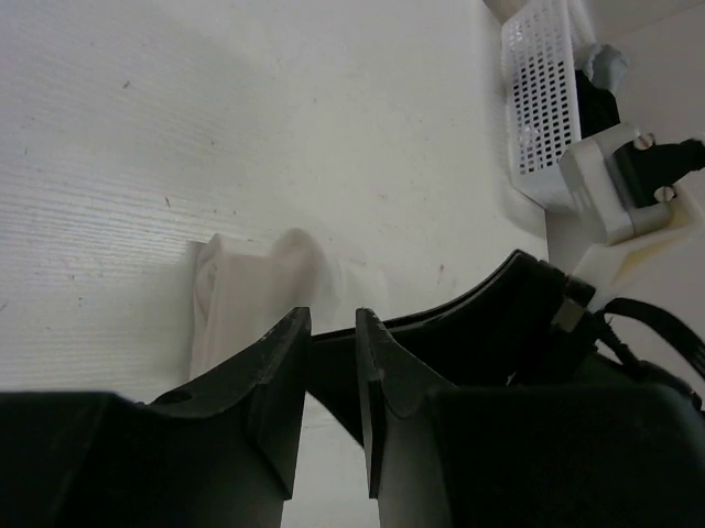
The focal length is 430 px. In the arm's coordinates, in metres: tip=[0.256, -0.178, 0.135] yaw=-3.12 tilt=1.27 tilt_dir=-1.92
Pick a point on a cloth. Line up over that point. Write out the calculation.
Cloth: at (248, 290)
Where the gripper would land: (161, 334)
Offset right in the image ≈ 0.050 m
Offset up in the image ≈ 0.029 m
Image right, in the arm's axes = (cos(yaw), sin(yaw)) = (cos(-3.12), sin(-3.12)) = (-1.000, -0.022)
Image up, in the arm's axes = (-sin(yaw), cos(yaw)) = (0.022, -1.000)
Move = offset right * image right + offset up * image up = 0.050 * (-1.000, -0.022) + 0.029 * (0.022, -1.000) = (-0.049, -0.030) m
Target = tip + move = (0.256, -0.178) + (-0.049, -0.030) = (0.207, -0.208) m
Distance to move = sqrt((-0.049)^2 + (-0.030)^2) = 0.057 m
Lined up before moving (within 0.02 m)? 0.057 >= 0.02, so no
